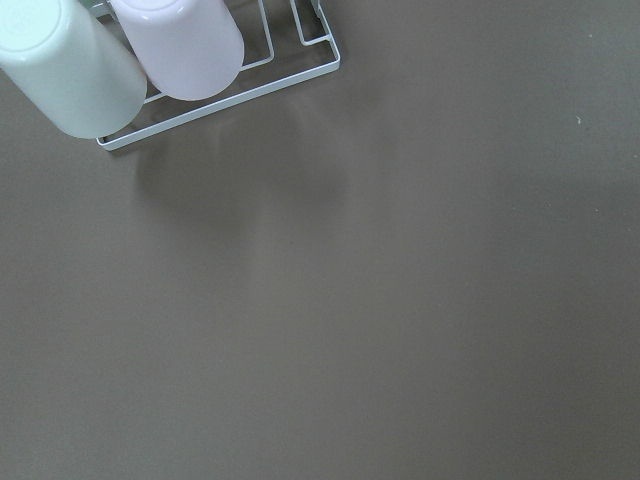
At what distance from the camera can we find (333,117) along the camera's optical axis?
1.402 feet

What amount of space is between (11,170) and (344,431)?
374 mm

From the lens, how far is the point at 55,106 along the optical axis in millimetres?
299

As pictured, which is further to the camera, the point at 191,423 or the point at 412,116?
the point at 412,116

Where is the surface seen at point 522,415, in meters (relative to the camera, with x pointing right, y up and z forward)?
(0.170, -0.146, 0.391)

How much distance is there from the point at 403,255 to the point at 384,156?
9.2 cm

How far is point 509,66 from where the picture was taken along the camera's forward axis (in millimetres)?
435

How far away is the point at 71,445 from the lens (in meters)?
0.386

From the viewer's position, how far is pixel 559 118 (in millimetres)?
428

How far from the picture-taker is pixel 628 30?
441 mm

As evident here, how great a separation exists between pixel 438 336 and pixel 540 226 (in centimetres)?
13.5

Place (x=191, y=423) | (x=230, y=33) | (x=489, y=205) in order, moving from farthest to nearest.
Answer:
(x=489, y=205)
(x=191, y=423)
(x=230, y=33)

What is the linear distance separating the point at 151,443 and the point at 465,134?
383 millimetres

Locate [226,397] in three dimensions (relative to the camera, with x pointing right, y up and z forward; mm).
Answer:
(-79, -130, 392)

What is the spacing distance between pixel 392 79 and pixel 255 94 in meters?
0.128

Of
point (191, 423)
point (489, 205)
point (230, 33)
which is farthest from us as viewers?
point (489, 205)

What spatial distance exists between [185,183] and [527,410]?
35.5 centimetres

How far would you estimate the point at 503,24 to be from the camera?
0.441m

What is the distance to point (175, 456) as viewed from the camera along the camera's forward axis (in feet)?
1.264

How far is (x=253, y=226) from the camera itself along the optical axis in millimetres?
413

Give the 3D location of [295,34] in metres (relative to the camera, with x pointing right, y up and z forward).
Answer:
(-0.023, 0.196, 0.437)

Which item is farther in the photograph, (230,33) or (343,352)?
(343,352)
